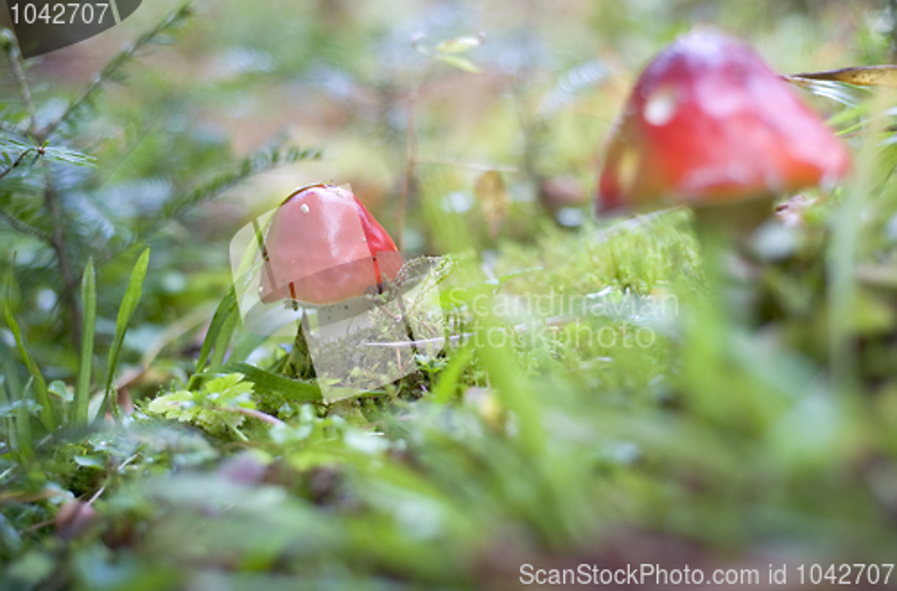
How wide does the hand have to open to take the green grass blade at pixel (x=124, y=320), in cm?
I'd put it at 0.4 centimetres.

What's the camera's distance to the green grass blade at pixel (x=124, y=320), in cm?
That's 21.8 centimetres.

